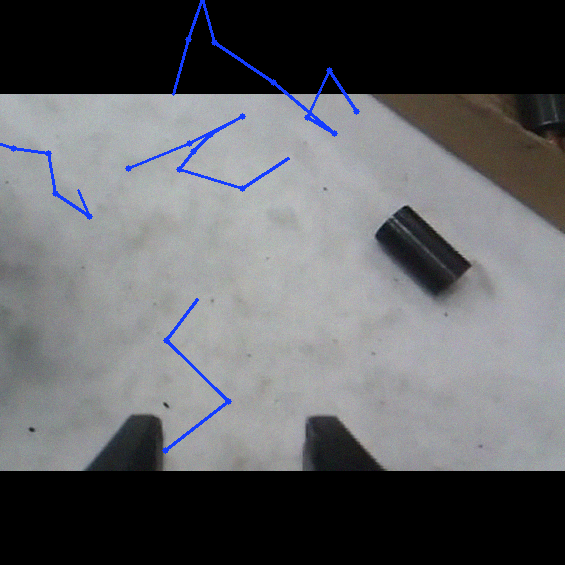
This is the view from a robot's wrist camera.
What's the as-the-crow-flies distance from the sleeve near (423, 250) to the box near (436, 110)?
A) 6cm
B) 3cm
A

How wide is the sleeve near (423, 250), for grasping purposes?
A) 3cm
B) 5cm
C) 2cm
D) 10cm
C

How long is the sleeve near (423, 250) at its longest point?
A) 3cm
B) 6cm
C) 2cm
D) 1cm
A

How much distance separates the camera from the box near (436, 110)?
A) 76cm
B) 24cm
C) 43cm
B

